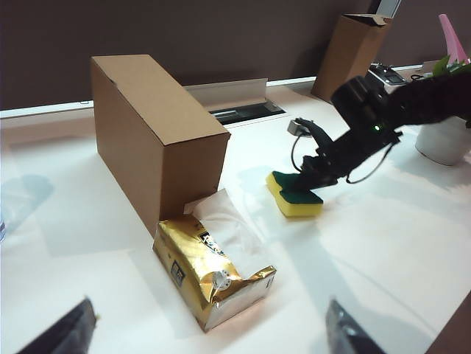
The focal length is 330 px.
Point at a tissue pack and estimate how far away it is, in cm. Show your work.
Position in the image: (210, 269)
Endpoints: (186, 214), (244, 309)
Apparent size = √((244 − 186)² + (309 − 214)²) = 111 px
Real size ≈ 14.1 cm
Distance = focal length × real size / apparent size = 330 × 14.1 / 111 = 41.9 cm
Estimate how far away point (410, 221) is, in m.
0.655
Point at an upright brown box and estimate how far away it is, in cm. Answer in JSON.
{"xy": [155, 133], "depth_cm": 37.8}
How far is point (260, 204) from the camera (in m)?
0.590
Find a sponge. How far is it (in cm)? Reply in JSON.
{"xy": [298, 200], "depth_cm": 57.7}
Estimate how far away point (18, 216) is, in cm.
45.5
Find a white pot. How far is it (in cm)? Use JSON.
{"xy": [441, 141], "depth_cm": 84.8}
